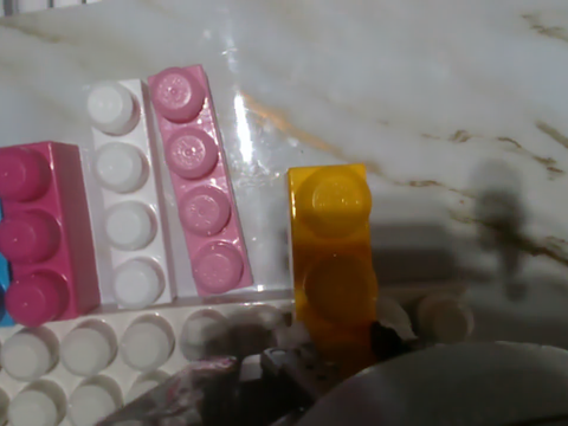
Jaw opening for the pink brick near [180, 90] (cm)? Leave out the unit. 3.0
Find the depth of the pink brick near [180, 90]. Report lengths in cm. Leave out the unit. 27.7
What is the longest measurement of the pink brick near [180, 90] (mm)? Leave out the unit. 120
